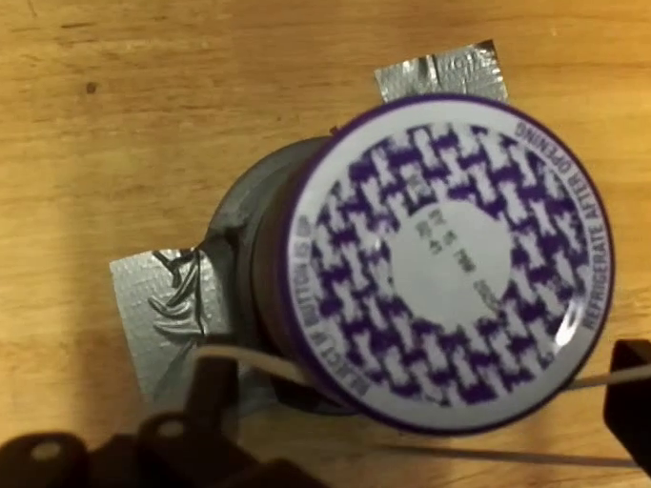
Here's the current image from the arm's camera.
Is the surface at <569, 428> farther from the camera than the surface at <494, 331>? yep
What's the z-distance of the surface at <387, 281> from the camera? Maybe 12.3 centimetres.
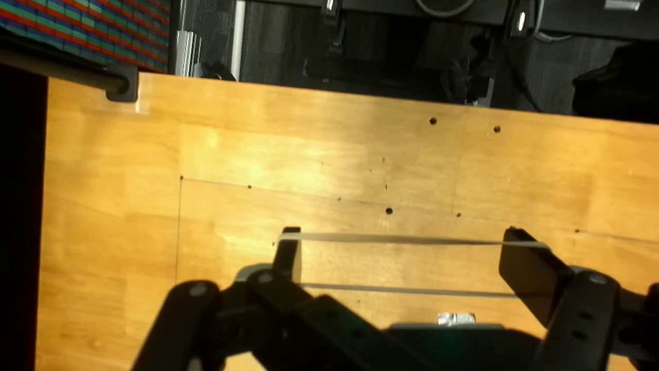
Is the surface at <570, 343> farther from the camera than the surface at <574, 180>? nope
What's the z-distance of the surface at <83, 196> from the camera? Maybe 57.5 centimetres.
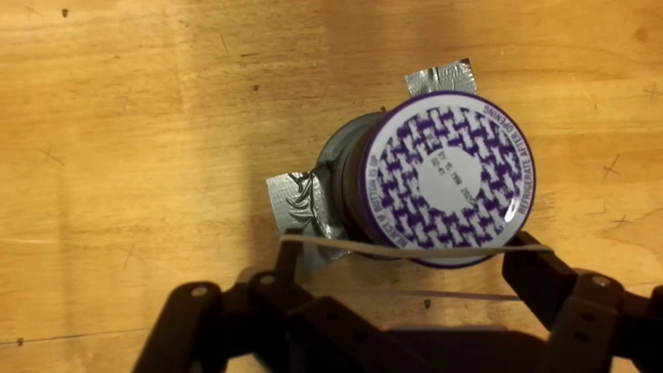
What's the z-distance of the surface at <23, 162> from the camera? Maybe 26.4 centimetres.
